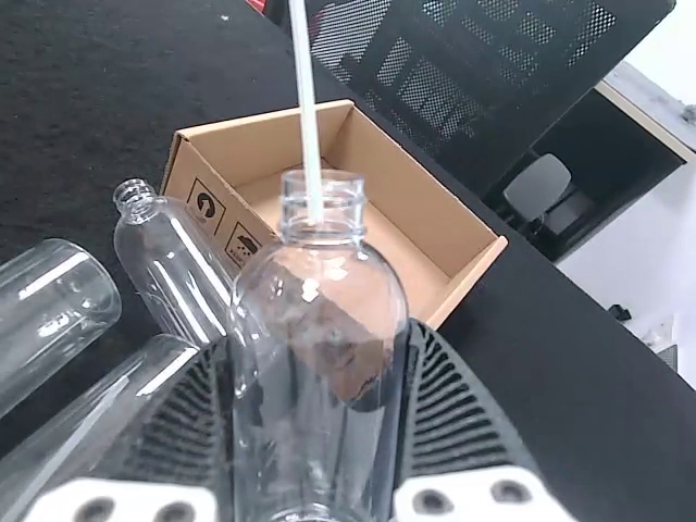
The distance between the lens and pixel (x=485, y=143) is 0.60 meters.
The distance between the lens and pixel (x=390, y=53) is 0.63 meters.
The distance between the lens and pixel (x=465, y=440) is 0.09 meters.
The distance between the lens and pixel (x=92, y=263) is 0.19 meters.
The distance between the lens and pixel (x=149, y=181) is 0.29 meters.
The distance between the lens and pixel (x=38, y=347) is 0.18 meters.
